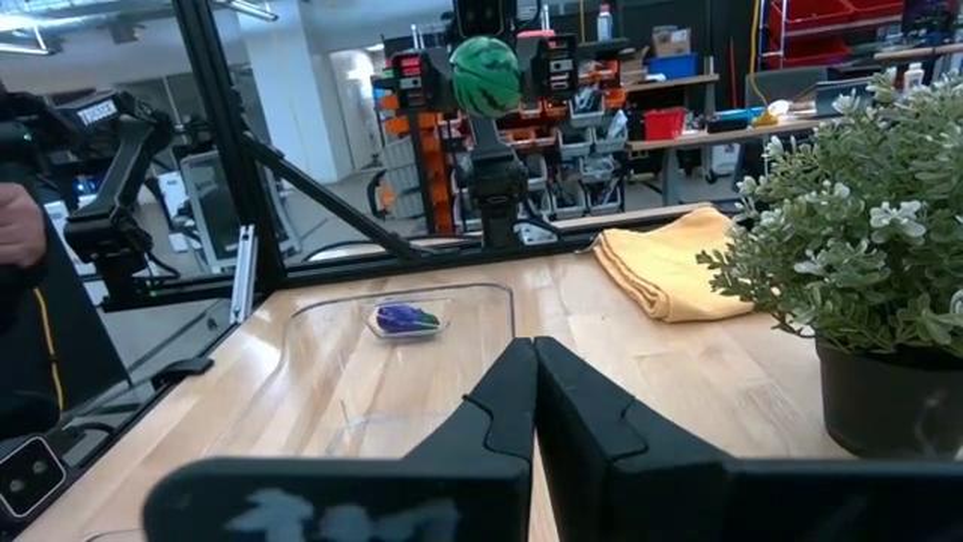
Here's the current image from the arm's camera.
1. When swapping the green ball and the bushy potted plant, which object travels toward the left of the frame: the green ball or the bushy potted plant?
the bushy potted plant
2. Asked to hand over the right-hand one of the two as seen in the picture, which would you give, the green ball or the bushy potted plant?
the bushy potted plant
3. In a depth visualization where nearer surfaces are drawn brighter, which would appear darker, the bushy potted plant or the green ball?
the green ball
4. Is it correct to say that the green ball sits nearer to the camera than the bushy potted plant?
no
